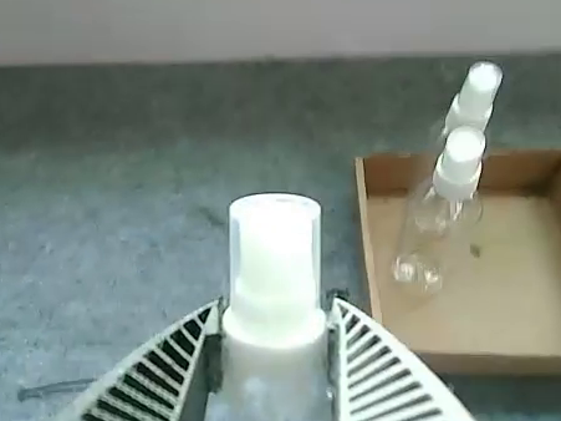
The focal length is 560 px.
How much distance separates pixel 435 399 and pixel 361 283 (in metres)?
0.293

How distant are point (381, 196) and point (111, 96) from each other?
26.0cm

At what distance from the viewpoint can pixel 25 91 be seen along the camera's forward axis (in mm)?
516

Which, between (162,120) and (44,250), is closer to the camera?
(44,250)

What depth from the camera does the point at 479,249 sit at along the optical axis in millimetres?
400

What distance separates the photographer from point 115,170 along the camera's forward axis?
0.456 meters

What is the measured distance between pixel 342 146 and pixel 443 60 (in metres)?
0.141

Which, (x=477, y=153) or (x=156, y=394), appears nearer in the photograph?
(x=156, y=394)

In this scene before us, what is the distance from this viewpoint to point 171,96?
1.659ft

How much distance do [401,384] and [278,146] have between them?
37.6 centimetres

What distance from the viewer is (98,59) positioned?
54.2 centimetres

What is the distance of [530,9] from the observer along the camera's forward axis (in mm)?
508

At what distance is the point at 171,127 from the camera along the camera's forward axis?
0.483 m

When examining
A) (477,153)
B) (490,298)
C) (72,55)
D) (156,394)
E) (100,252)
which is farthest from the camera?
(72,55)

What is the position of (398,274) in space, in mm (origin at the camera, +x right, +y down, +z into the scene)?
(81, 44, 390)

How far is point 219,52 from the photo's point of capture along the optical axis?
0.537 metres

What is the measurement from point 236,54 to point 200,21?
0.151 feet

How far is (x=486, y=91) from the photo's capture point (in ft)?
1.014

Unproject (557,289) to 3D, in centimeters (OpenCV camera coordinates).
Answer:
(18.3, 5.2, 38.1)

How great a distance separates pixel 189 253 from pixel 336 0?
0.848 ft

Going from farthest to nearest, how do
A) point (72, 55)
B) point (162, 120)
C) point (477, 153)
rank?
point (72, 55) > point (162, 120) > point (477, 153)

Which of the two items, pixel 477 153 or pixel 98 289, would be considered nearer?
pixel 477 153

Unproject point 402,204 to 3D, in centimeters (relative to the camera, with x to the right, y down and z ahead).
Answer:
(9.1, -0.4, 42.6)
